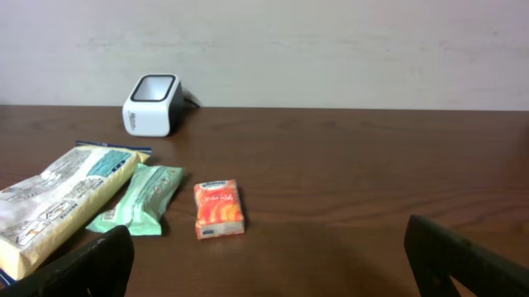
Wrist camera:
<question>Would moving the gripper 7 cm in its pointing direction leave it still before the pale green pouch?</question>
<answer>yes</answer>
<question>Is the pale green pouch further left than the gripper is?</question>
<answer>yes</answer>
<question>Estimate the distance from the fingertips to the packet @ 219,215. Roughly is fine. Answer in a sentence.</question>
<answer>The separation between the fingertips and the packet @ 219,215 measures 20 cm.</answer>
